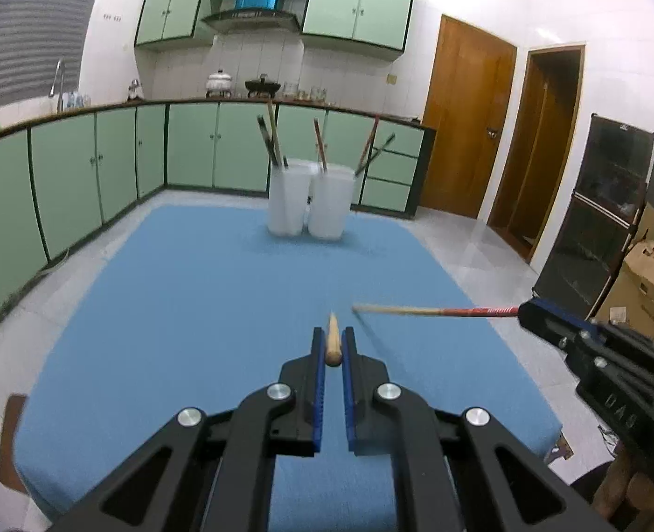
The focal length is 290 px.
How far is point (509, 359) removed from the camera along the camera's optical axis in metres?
0.308

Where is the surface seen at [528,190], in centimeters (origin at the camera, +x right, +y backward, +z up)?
(214.6, -243.9, 80.8)

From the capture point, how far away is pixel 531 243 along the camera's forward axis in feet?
8.132

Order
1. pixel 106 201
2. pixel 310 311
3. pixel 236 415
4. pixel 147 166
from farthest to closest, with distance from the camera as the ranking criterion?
pixel 147 166 > pixel 106 201 > pixel 310 311 > pixel 236 415

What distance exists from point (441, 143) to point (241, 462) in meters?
2.922

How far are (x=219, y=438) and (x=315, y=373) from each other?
3.8 centimetres

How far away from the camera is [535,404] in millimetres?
241

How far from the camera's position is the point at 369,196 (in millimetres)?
2194

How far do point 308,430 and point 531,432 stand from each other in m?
0.295

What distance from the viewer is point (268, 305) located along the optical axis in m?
0.339

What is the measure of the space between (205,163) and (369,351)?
2234 millimetres

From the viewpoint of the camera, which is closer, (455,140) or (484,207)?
(455,140)

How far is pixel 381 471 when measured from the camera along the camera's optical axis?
0.181 m

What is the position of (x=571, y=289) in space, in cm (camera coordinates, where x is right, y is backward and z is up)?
(135.5, -116.0, -12.8)

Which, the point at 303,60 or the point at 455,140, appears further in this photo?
the point at 455,140

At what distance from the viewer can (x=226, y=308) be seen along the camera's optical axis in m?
0.320

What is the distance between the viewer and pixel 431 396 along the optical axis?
252mm

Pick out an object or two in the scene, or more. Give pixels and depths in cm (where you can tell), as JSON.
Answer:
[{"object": "plain wooden chopstick", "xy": [333, 342]}, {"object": "blue table", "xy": [168, 316], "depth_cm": 28.8}]
